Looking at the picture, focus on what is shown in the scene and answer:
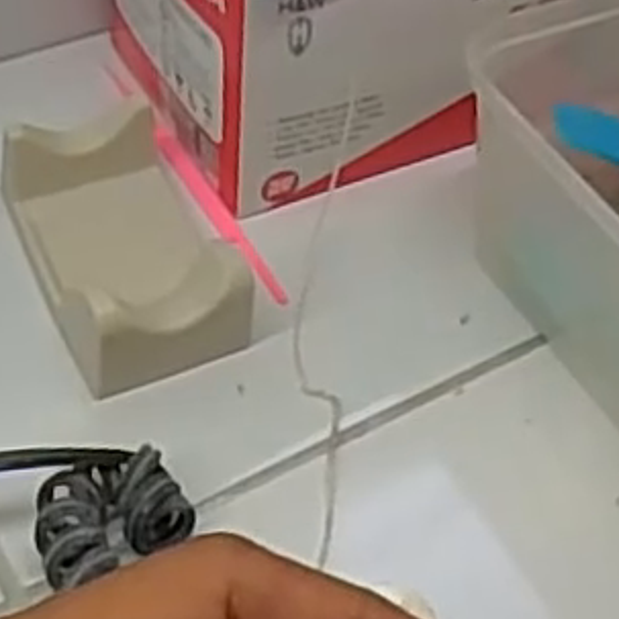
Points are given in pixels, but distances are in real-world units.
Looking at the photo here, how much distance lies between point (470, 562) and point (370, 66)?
145 mm

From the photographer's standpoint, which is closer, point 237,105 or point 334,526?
point 334,526

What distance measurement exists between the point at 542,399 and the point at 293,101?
11.1 centimetres

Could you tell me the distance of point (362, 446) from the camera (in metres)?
0.345

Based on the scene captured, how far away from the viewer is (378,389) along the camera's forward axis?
14.12 inches

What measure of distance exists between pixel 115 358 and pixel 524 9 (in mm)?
166

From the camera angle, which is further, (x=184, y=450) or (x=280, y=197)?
(x=280, y=197)

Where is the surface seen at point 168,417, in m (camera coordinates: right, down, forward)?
(-0.038, 0.029, 0.347)

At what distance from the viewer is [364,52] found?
0.369 metres

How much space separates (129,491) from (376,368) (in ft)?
0.275

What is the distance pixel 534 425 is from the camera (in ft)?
1.155

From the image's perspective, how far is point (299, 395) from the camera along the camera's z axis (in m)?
0.355

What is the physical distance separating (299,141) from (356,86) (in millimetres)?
24

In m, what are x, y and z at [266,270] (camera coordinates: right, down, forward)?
(-0.013, -0.012, 0.384)

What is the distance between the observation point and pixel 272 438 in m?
0.344

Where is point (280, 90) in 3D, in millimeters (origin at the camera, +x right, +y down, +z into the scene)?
(-8, -63, 366)

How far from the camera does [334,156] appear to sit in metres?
0.394

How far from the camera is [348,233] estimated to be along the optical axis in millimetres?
390

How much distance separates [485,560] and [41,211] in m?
0.165

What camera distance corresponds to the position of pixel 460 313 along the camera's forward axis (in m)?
0.378
